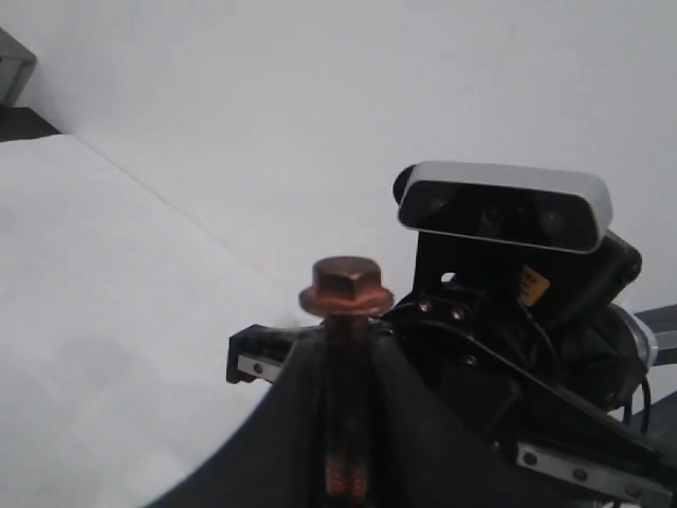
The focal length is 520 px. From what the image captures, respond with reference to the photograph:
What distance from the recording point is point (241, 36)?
24.10 inches

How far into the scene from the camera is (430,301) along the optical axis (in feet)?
0.65

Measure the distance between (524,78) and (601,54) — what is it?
0.235ft

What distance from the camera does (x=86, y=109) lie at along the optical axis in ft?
2.26

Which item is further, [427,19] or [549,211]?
[427,19]

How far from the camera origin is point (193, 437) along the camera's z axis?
17.56 inches

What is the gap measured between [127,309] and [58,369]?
108 millimetres

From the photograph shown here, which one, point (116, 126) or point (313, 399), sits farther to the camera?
point (116, 126)

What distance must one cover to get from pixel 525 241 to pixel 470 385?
5.5 cm

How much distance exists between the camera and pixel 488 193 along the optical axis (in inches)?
7.51

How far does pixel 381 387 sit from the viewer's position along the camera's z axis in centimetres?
9.2

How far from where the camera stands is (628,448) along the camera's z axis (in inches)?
6.66

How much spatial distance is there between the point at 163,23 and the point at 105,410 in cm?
45.0

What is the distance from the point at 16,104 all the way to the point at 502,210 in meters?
0.72

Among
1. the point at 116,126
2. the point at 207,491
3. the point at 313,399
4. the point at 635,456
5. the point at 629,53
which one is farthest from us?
the point at 116,126

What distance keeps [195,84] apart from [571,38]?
1.383 feet

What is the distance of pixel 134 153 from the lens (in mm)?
684

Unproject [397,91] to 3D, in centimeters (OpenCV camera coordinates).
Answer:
(6.4, -15.4, 57.6)

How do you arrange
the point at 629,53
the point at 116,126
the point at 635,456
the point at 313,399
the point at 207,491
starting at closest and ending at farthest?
the point at 207,491, the point at 313,399, the point at 635,456, the point at 629,53, the point at 116,126

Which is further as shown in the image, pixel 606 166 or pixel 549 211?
pixel 606 166

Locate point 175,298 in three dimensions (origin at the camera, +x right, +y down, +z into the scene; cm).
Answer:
(-18.0, 7.4, 57.5)

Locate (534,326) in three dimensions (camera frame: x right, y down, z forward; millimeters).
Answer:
(75, 36, 202)

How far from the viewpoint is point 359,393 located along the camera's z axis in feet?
0.33
